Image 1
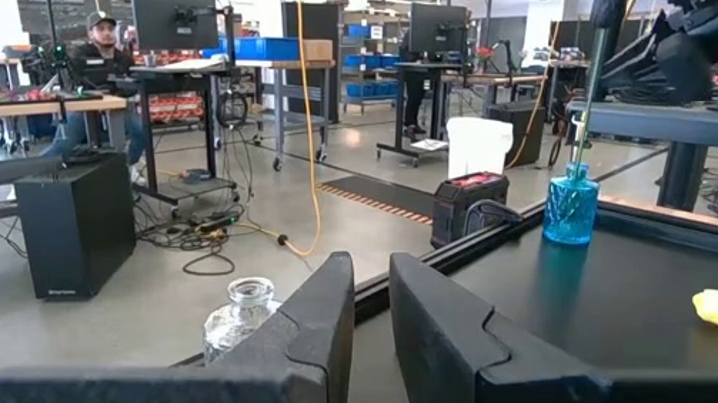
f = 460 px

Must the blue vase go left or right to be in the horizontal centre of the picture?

left

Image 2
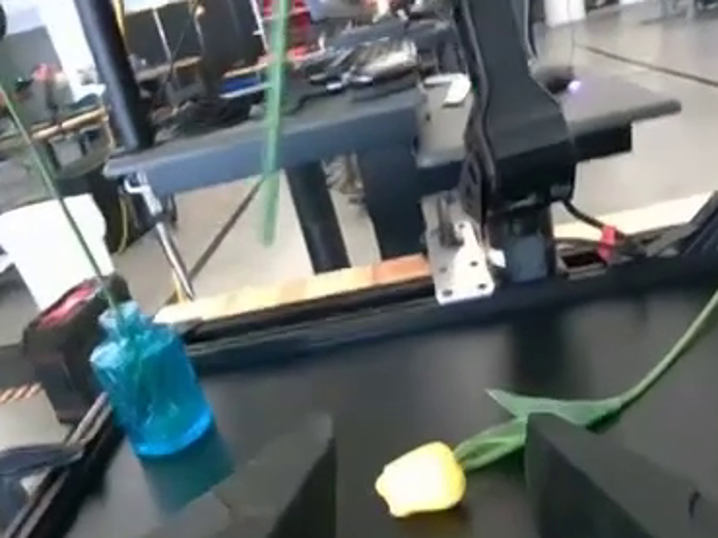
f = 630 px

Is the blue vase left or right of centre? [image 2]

left

